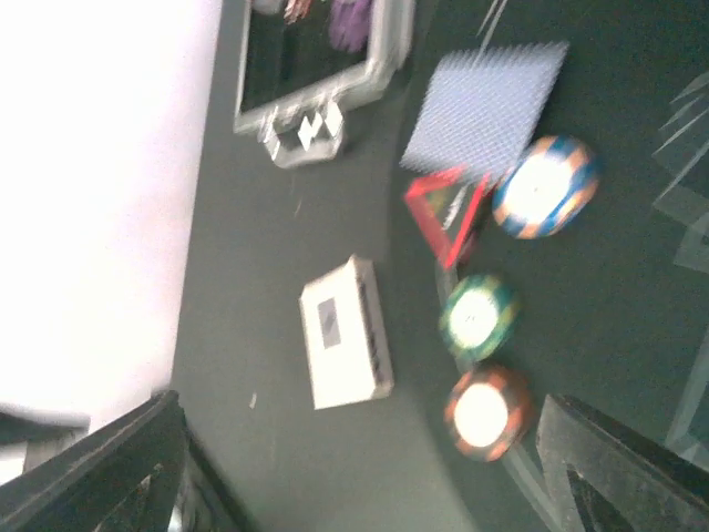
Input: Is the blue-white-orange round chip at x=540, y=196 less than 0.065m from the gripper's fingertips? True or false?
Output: false
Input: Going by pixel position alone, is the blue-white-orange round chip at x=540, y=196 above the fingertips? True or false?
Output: true
